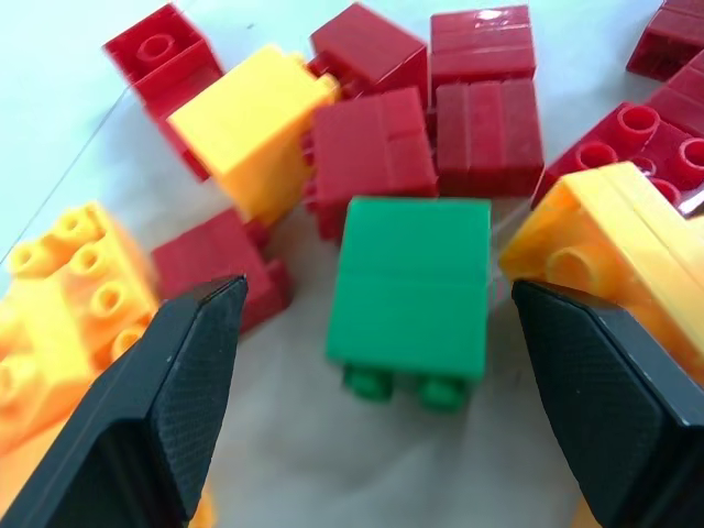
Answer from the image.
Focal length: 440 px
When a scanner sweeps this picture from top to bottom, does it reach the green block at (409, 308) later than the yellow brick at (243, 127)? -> yes
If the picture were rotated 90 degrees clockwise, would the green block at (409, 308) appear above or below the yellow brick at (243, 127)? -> below
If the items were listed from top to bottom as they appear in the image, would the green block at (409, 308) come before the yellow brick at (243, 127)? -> no
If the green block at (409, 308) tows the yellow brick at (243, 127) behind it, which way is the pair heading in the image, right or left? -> right
